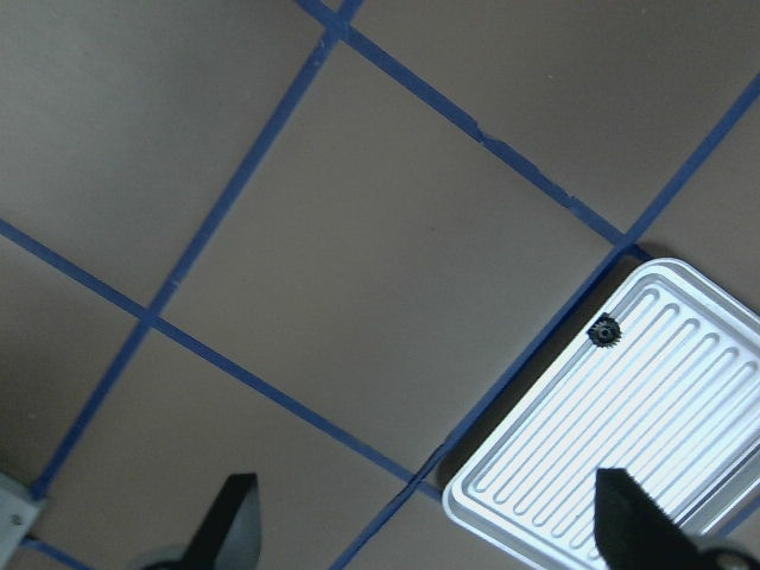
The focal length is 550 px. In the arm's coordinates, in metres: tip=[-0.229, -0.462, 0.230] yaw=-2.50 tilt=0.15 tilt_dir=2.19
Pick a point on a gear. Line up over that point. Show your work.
Gear: at (606, 333)
Spot straight below the gripper: (400, 281)
Error right in the image ≈ 0.143 m
Error up in the image ≈ -0.038 m
Image right, in the arm's axes = (cos(yaw), sin(yaw)) = (cos(-2.50), sin(-2.50)) = (-0.801, -0.598)
Image up, in the arm's axes = (-sin(yaw), cos(yaw)) = (0.598, -0.801)
Move = error right × image right + error up × image up = 0.143 × (-0.801, -0.598) + (-0.038) × (0.598, -0.801) = (-0.137, -0.055) m
Goal = tip + move = (-0.229, -0.462) + (-0.137, -0.055) = (-0.366, -0.517) m
Distance to move = √((-0.137)² + (-0.055)²) = 0.148 m
Lined up already (within 0.02 m)? 0.148 ≥ 0.02, so no
